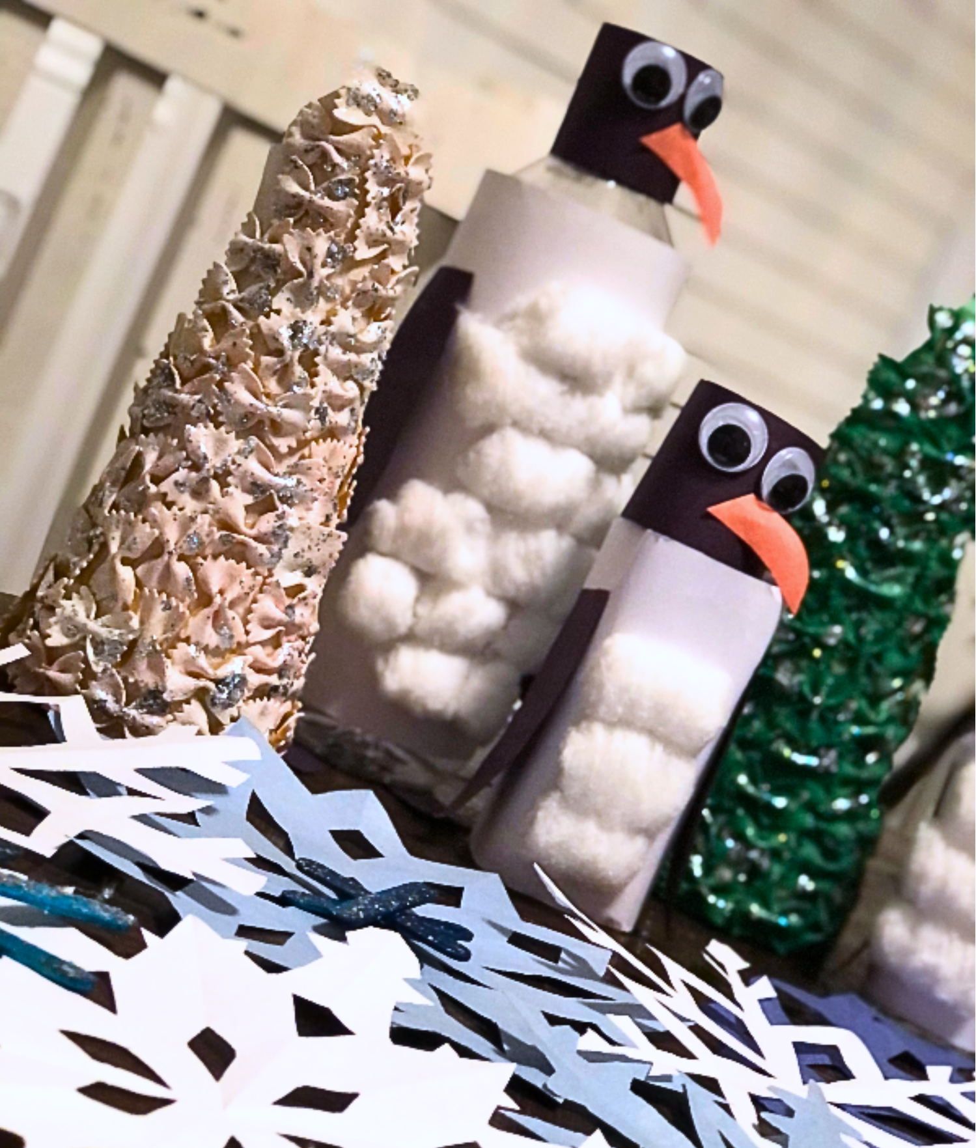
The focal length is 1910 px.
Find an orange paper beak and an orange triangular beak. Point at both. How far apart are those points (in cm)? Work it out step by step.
Orange paper beak: at (690, 172), depth ≈ 54.7 cm
Orange triangular beak: at (769, 543), depth ≈ 51.4 cm
Gap in the image plane ≈ 10.8 cm
Depth gap = 54.7 - 51.4 = 3.3 cm
Distance = sqrt(gap in the image plane^2 + depth gap^2) = sqrt(10.8^2 + 3.3^2) = 11.3 cm
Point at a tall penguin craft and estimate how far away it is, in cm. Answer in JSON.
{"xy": [518, 421], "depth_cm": 53.2}
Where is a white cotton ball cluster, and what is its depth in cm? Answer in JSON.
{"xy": [510, 502], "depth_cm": 53.1}
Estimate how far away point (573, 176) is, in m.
0.55
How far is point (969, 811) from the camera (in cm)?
56.6
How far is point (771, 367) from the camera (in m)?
0.69
